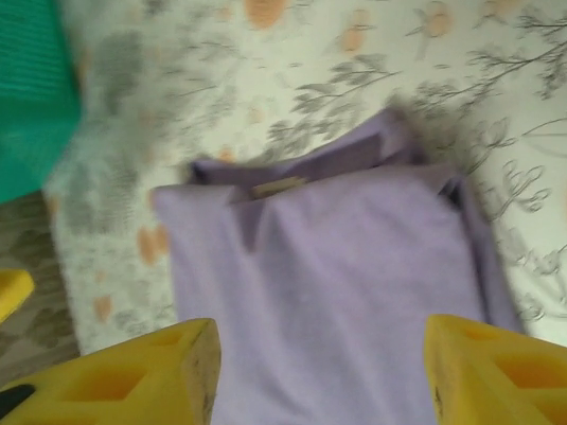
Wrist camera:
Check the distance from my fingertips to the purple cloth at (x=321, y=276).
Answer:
That's about 11.9 cm.
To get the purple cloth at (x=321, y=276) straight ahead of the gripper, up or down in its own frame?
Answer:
It's down in the gripper's frame.
